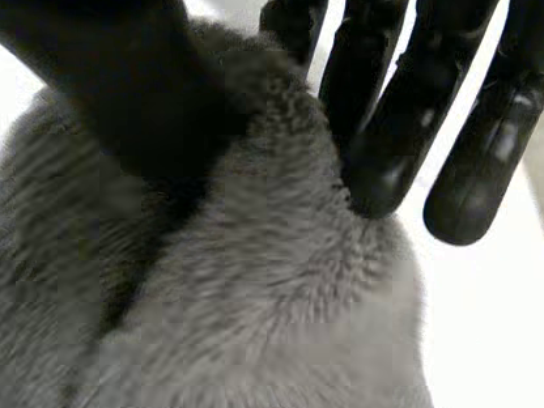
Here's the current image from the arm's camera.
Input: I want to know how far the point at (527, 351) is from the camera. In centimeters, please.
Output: about 48.5cm
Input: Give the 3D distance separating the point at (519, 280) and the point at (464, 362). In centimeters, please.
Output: about 22.1cm
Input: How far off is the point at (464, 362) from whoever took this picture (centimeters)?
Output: about 37.8cm
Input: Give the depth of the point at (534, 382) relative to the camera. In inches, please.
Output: about 18.2in
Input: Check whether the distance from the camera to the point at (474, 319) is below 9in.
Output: no
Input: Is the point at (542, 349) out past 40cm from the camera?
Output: yes
